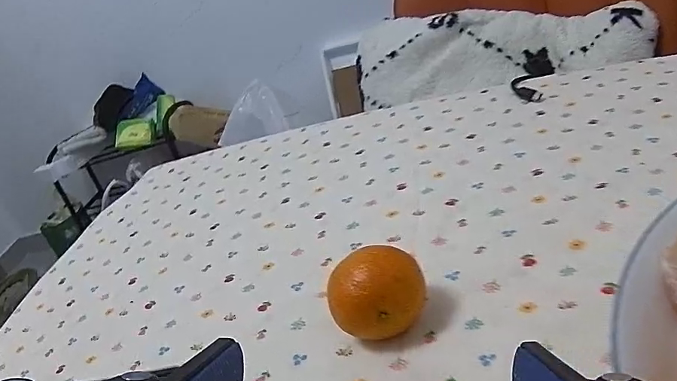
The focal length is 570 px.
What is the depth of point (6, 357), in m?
0.33
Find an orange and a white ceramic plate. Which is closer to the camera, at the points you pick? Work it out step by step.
Orange: at (374, 288), depth ~ 23.6 cm
White ceramic plate: at (654, 339), depth ~ 16.9 cm
Depths: 16.9 < 23.6
Closer: white ceramic plate
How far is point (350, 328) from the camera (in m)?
0.24
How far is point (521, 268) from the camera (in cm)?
26.6
